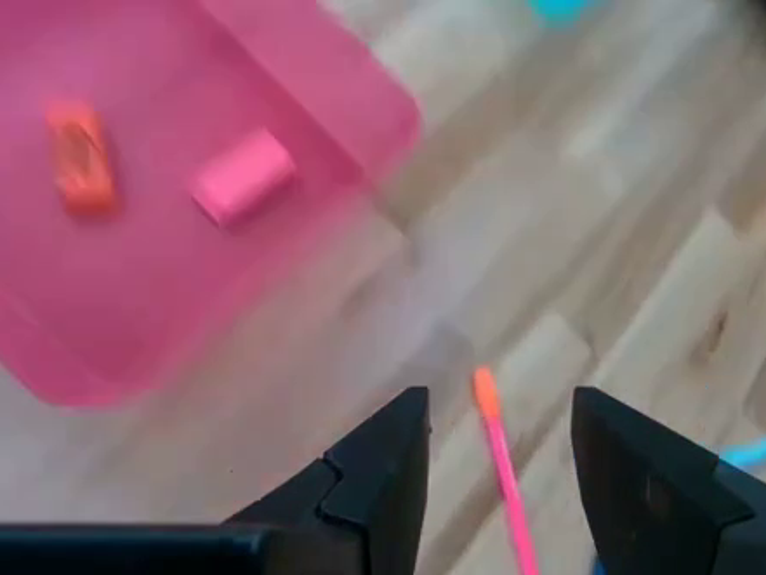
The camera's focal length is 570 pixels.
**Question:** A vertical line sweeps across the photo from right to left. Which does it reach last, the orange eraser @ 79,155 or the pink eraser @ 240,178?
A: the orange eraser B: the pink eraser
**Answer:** A

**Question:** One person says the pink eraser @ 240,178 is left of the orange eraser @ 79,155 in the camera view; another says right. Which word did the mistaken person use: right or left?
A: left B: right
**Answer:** A

